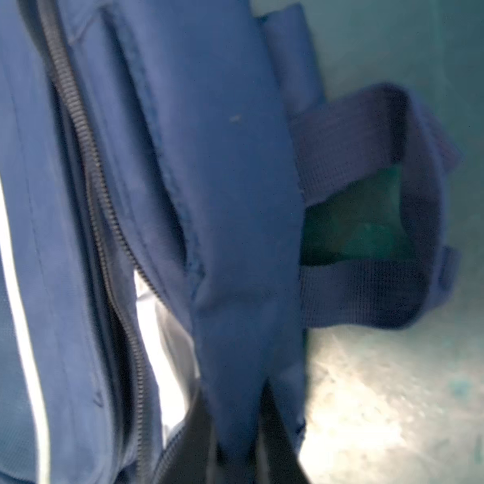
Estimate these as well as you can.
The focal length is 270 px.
The side of the gripper that the backpack at (94, 157) is on is the left.
To point right at the black zip at (97, 192), I need to shift 1.5 inches left and 2.4 inches up.
Ignoring sideways offset, the backpack at (94, 157) is ahead of the fingertips along the gripper's pointing direction by 0.7 inches.
